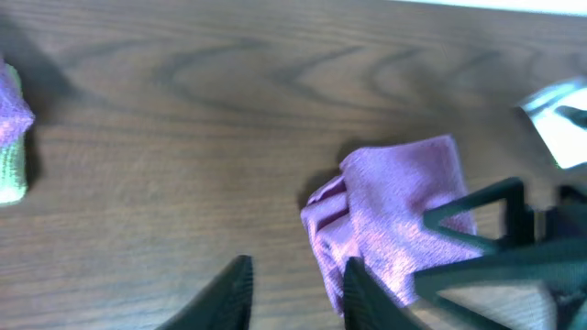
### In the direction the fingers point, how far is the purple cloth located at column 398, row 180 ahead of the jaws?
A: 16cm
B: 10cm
A: 16cm

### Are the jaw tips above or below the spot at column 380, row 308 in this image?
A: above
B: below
A: above

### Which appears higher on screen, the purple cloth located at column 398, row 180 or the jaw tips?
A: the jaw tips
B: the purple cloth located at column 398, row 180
B: the purple cloth located at column 398, row 180

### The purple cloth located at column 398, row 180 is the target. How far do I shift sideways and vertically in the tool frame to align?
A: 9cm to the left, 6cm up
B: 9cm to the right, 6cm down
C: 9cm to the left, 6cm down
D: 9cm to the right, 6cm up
B: 9cm to the right, 6cm down

